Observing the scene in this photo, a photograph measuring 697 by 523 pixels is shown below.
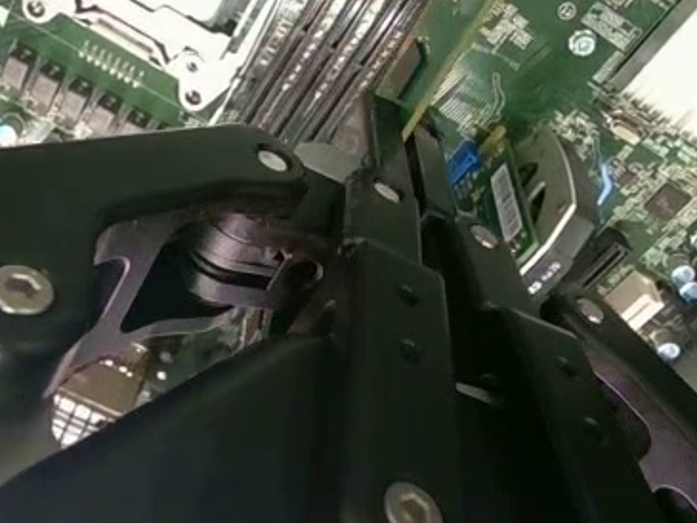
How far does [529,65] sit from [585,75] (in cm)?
1.8

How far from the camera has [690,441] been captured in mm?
103

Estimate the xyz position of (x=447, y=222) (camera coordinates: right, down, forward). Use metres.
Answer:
(0.017, -0.007, 0.130)

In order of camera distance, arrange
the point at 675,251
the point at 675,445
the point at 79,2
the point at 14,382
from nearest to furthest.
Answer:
1. the point at 14,382
2. the point at 675,445
3. the point at 79,2
4. the point at 675,251

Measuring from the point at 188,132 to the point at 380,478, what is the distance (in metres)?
0.060

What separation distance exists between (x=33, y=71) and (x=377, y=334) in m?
0.205

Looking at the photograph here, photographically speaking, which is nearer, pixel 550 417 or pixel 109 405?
pixel 550 417

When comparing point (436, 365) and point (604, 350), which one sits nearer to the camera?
point (436, 365)

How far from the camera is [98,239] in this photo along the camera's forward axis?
0.269ft

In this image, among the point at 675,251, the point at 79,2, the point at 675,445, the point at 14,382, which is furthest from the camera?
the point at 675,251

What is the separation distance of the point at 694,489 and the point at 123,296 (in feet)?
0.255

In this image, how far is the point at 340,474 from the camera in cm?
6.7

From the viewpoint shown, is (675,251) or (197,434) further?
(675,251)

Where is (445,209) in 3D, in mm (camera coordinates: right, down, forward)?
(17, -9, 133)

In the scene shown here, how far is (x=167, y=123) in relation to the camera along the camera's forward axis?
0.253 m

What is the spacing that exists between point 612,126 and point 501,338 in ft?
0.535

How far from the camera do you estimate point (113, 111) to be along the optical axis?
0.247 meters

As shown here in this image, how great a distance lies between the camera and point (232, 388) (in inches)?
3.05

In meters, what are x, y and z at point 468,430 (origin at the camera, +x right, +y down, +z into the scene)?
(0.014, 0.019, 0.090)

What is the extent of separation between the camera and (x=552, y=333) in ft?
0.338

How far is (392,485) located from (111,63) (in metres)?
0.208

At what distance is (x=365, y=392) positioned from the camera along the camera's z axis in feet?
0.249

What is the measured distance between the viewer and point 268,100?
0.796 feet
